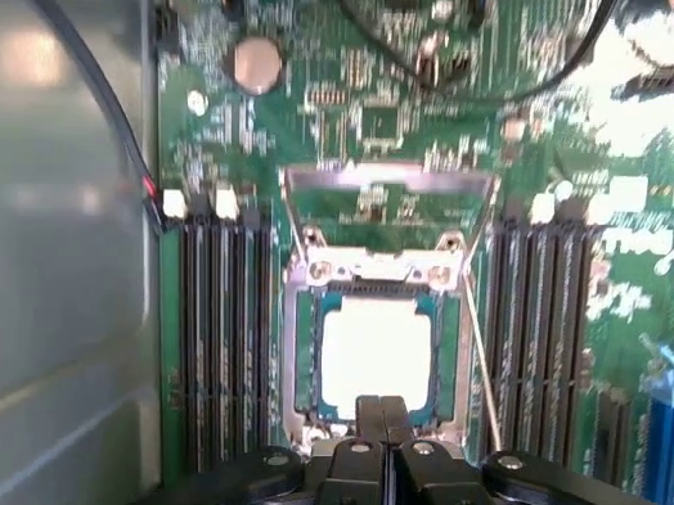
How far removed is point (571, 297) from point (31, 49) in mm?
198

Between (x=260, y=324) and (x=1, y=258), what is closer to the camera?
(x=1, y=258)

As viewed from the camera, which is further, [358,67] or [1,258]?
[358,67]

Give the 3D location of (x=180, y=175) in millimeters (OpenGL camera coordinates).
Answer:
(-64, 32, -209)

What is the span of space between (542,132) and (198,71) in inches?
5.42

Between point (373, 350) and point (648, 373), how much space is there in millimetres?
112

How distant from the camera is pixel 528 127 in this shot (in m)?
0.20

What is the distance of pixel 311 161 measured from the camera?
205 millimetres

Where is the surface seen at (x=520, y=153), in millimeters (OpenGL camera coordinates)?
(71, 38, -197)

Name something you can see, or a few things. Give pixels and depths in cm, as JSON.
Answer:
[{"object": "socket", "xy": [302, 356], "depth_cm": 21.0}, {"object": "board", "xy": [368, 124], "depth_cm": 20.2}]

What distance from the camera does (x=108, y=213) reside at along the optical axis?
0.18 m

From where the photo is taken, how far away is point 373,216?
20.4 cm

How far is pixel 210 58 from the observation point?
20.5cm

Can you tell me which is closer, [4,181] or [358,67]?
[4,181]

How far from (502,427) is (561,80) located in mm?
136

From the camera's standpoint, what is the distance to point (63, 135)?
0.495ft

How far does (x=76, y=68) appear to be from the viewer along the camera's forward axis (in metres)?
0.16

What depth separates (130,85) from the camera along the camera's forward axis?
0.19 meters
